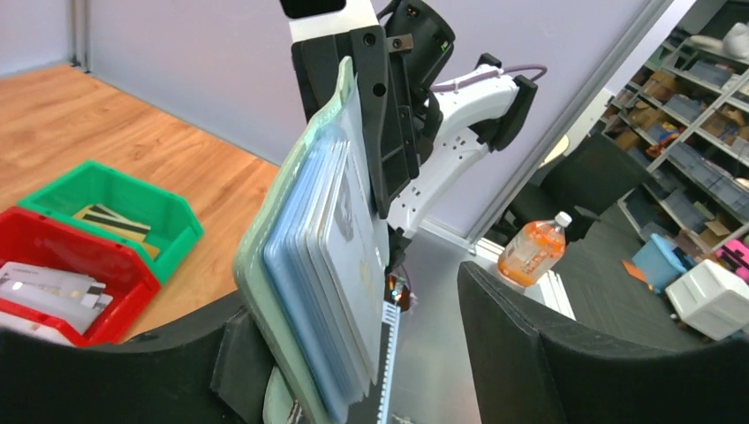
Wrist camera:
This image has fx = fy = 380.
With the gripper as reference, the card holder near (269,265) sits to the left.
